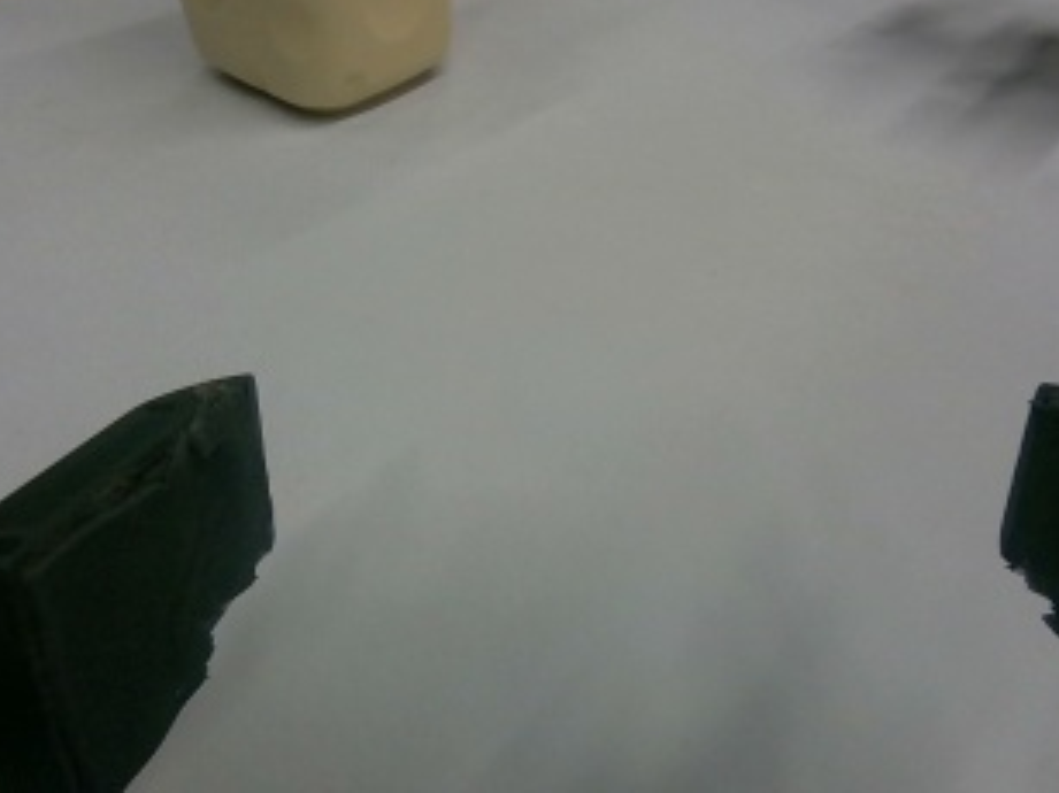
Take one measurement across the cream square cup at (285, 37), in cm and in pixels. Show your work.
True span: about 9.6 cm
Edges: (194, 37), (450, 37)
Span in pixels = 450 - 194 = 256 px
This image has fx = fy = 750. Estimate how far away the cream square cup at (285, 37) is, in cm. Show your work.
Distance = focal length * true span / span in pixels = 750 * 9.6 / 256 = 28.1 cm
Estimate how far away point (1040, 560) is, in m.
0.08
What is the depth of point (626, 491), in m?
0.18
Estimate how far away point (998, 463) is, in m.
0.19
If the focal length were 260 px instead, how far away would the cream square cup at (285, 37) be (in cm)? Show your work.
Distance = focal length * true span / span in pixels = 260 * 9.6 / 256 = 9.8 cm
